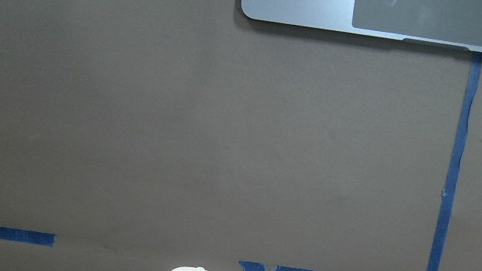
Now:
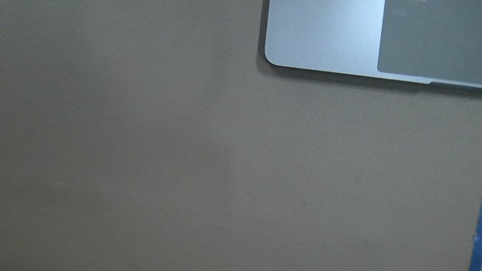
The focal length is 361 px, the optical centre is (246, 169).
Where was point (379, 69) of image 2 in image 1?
[353, 25]
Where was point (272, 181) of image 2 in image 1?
[247, 135]
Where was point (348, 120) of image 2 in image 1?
[323, 76]
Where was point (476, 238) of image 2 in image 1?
[445, 194]
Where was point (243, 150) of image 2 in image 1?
[219, 104]
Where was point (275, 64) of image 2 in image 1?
[251, 18]
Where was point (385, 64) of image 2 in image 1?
[359, 19]
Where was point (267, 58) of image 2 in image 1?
[243, 12]
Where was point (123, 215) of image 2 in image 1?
[99, 167]
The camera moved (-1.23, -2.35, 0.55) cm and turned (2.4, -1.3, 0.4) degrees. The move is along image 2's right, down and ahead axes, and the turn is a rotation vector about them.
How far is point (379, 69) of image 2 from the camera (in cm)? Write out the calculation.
In image 1: (353, 25)
Lens distortion: small
With the camera's turn undone = (353, 25) rotated by (-2.4, 1.3, -0.4) degrees = (359, 41)
Disparity in y = 41 - 69 = -28 px
Pixels from centre = 41 - 169 = -128 px
Depth = (focal length · move down - pixels from centre · move ahead) / disparity = (361 · (-2.35) - (-128) · 0.55) / (-28) = (-848.35 - (-70.4)) / (-28) = -777.95 / (-28) = 27.8 cm
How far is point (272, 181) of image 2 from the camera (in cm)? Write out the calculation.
In image 1: (247, 135)
Lens distortion: small
With the camera's turn undone = (247, 135) rotated by (-2.4, 1.3, -0.4) degrees = (255, 150)
Disparity in y = 150 - 181 = -31 px
Pixels from centre = 150 - 169 = -19 px
Depth = (focal length · move down - pixels from centre · move ahead) / disparity = (361 · (-2.35) - (-19) · 0.55) / (-31) = (-848.35 - (-10.45)) / (-31) = -837.9 / (-31) = 27.0 cm
